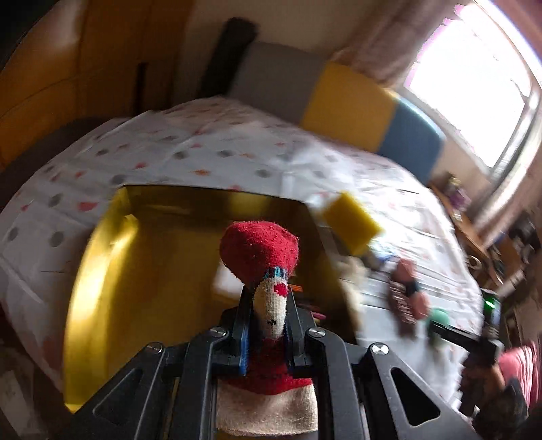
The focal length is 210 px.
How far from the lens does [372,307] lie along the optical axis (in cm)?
27.9

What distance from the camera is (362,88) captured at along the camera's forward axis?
27.38 inches

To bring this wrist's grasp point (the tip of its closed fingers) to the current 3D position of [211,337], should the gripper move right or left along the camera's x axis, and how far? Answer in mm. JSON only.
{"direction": "left", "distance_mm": 21}

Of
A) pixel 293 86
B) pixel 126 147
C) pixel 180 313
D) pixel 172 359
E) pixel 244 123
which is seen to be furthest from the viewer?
pixel 293 86

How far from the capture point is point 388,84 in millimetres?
717

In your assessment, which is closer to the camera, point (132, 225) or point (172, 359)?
point (172, 359)

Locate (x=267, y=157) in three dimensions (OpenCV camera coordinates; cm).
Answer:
(0.1, -18.2, 46.1)

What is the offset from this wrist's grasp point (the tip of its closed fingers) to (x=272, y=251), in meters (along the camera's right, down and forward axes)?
(0.003, -0.027, -0.027)

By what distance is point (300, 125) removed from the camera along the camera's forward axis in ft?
2.767

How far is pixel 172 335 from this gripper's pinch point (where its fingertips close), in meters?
0.127

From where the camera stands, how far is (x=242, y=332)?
77 mm

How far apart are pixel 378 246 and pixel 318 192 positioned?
0.579ft

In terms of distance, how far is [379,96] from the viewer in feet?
2.280

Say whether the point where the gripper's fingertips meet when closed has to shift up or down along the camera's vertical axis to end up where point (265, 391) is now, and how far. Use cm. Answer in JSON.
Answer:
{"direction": "down", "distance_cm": 3.3}

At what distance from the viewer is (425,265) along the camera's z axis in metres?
0.412

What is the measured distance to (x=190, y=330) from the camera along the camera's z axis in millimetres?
190

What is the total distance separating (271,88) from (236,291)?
3.007 feet

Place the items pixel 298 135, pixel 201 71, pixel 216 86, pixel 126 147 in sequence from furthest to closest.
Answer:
pixel 201 71
pixel 216 86
pixel 298 135
pixel 126 147

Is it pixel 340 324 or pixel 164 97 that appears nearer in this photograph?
pixel 340 324

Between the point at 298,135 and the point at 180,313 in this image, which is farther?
the point at 298,135

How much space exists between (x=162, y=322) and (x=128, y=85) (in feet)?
3.634

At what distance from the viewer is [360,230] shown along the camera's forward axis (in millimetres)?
313

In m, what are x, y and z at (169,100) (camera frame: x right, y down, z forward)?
(-0.635, -0.895, 1.047)

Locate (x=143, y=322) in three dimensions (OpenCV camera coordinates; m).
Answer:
(-0.129, 0.091, 0.178)

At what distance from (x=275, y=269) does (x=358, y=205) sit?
0.912 feet

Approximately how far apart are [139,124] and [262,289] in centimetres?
60.1

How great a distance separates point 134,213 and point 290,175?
320 mm
